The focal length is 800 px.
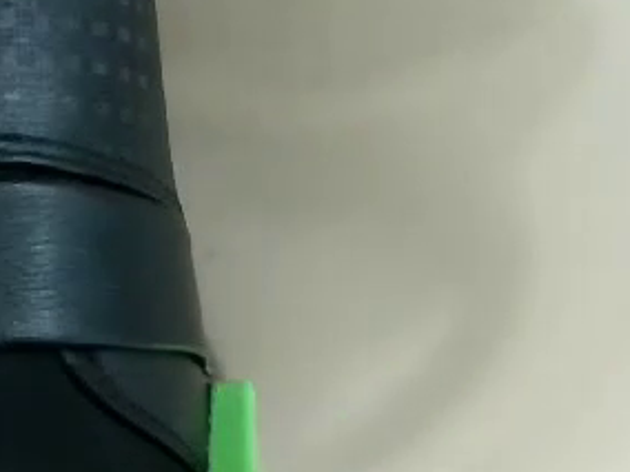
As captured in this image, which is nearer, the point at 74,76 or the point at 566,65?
the point at 74,76

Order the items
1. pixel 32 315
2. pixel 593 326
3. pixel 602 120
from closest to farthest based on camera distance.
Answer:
1. pixel 32 315
2. pixel 602 120
3. pixel 593 326

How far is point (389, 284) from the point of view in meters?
0.219

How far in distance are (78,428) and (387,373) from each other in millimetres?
142

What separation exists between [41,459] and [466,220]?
0.142 meters

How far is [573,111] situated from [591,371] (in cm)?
9.0

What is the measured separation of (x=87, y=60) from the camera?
11.3cm

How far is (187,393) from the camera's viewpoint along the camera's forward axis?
118mm

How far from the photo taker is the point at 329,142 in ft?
0.645

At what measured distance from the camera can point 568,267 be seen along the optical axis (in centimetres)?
22.8

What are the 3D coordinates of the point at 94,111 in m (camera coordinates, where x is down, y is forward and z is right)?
(-0.018, 0.112, -0.032)

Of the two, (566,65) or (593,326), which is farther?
(593,326)

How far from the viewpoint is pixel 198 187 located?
196mm

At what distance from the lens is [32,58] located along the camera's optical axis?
107 millimetres

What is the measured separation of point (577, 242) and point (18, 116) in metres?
0.169

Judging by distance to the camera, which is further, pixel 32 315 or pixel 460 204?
pixel 460 204

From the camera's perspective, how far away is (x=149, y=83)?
124 mm

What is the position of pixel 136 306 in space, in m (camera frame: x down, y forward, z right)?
(0.010, 0.111, -0.025)

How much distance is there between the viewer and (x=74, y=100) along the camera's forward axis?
0.110 m

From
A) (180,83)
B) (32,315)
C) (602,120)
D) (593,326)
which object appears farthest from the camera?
(593,326)

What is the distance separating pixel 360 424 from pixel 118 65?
0.155 m

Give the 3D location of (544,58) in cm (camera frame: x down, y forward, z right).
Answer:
(-4.4, 19.7, 5.9)

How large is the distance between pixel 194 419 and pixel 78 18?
6.3cm
